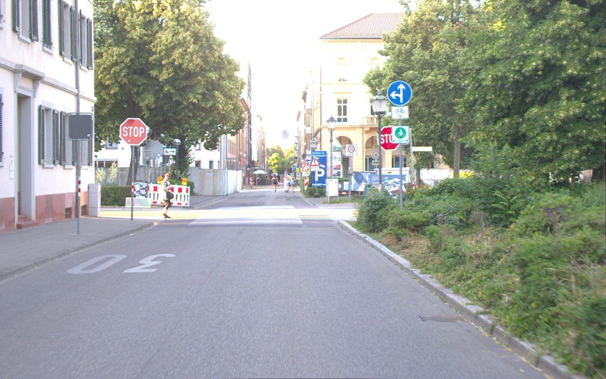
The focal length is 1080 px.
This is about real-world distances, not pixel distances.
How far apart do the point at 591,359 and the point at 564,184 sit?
54.8ft

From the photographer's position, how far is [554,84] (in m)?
25.2

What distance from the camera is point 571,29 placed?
82.7 ft

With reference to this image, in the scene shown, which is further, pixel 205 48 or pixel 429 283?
pixel 205 48

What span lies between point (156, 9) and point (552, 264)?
149ft

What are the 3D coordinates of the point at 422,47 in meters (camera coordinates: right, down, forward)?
(7.67, -8.60, 68.06)

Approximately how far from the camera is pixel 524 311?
10620 millimetres

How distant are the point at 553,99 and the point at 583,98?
1085 millimetres

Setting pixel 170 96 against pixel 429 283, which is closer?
pixel 429 283

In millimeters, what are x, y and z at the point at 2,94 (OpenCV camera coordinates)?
(-7024, -2137, 25500)

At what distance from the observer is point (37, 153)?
29.4m

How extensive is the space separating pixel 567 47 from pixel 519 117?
252 cm

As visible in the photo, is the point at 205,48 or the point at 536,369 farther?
the point at 205,48

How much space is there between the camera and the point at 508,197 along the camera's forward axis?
21.6 meters

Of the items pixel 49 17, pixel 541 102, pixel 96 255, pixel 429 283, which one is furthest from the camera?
pixel 49 17

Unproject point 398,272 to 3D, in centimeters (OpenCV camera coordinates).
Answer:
(160, 140, 1773)

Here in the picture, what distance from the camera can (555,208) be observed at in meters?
19.5

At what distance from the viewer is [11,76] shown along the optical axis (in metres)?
26.3

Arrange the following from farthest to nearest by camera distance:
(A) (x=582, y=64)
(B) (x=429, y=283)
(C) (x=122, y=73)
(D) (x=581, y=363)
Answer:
1. (C) (x=122, y=73)
2. (A) (x=582, y=64)
3. (B) (x=429, y=283)
4. (D) (x=581, y=363)

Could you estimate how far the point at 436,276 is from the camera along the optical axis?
16.1 m

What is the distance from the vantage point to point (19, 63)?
2705 centimetres

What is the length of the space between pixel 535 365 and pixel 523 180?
13.2 meters

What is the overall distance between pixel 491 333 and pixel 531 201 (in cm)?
1099
